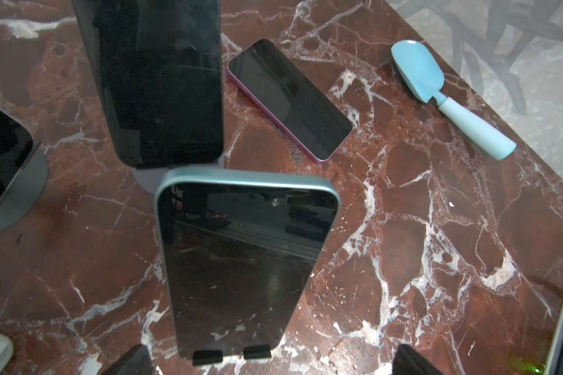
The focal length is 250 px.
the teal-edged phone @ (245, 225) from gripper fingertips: 4.9 cm
